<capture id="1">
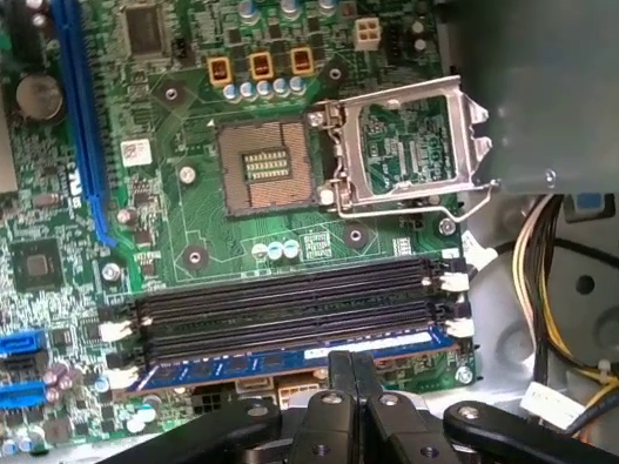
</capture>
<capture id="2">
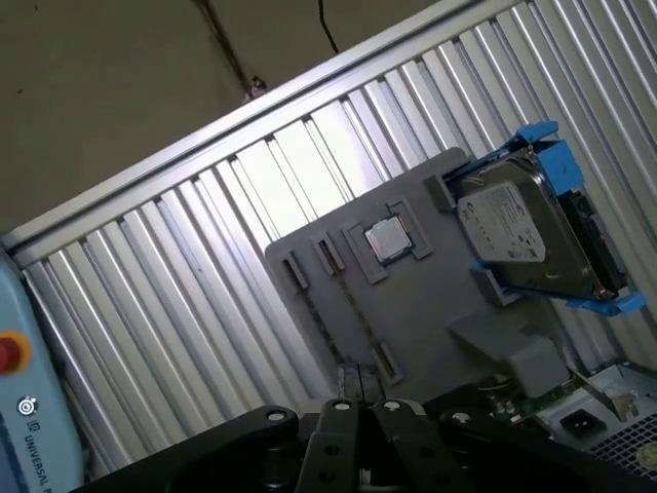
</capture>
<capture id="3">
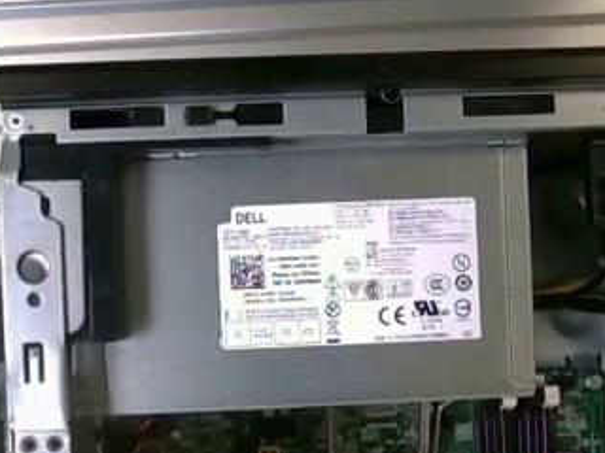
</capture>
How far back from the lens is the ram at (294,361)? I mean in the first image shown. 19 cm
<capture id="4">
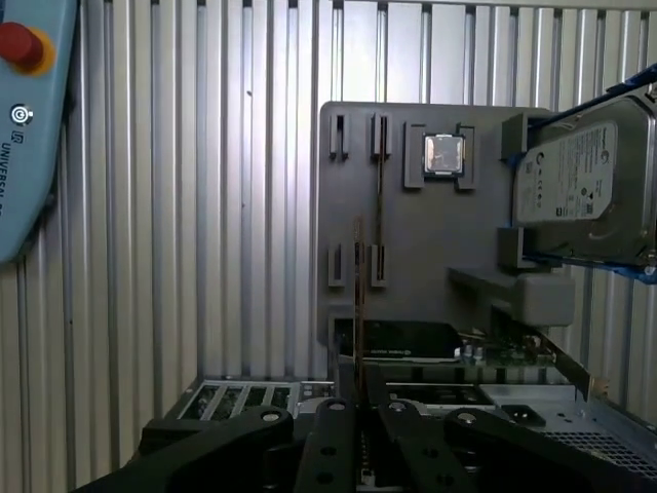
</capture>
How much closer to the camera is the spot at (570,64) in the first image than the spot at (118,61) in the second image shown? 93 cm
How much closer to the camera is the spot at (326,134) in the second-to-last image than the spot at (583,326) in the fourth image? 16 cm
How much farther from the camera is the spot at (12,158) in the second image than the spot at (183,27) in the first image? 85 cm
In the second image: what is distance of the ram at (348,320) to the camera 37 cm
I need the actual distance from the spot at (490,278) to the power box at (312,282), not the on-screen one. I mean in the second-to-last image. 5 cm
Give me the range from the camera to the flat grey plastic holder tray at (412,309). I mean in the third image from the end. 37 cm
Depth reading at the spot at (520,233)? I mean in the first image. 21 cm
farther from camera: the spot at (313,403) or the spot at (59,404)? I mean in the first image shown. the spot at (59,404)
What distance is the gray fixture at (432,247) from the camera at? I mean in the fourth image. 36 cm
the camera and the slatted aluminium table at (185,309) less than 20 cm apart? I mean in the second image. no
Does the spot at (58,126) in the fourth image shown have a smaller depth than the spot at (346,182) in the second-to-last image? no
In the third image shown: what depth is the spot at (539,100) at 22 cm
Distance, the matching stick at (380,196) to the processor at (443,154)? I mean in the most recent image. 6 cm
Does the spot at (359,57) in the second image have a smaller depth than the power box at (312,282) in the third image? no
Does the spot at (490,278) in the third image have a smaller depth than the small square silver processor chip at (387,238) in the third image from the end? yes
